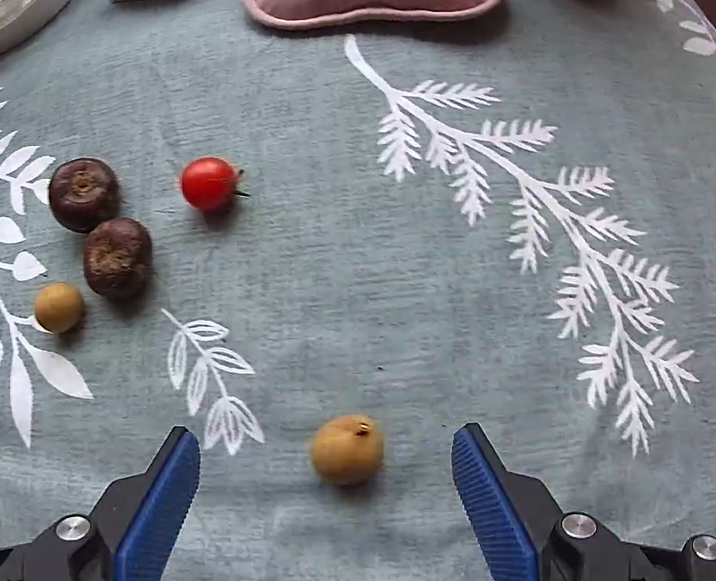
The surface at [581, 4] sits 26.7 centimetres from the camera.
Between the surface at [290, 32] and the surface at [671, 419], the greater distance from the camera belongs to the surface at [290, 32].
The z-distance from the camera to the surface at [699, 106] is 23.0 centimetres.
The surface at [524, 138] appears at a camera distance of 23.0 centimetres.
